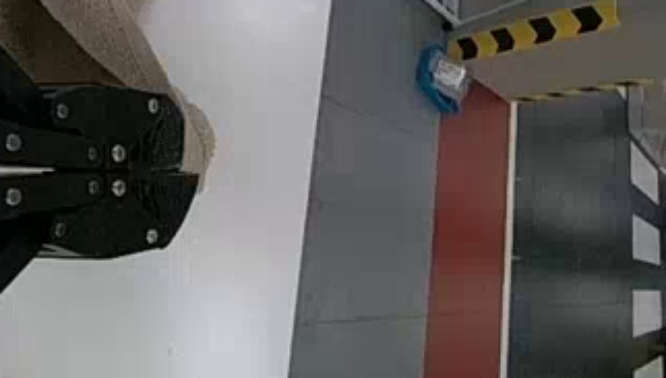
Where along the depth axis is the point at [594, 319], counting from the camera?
4.19 m
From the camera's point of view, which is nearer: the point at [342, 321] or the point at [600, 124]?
the point at [342, 321]
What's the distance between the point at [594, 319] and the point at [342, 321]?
3.53 m
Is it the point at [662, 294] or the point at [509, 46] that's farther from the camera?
the point at [662, 294]
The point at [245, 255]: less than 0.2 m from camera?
no
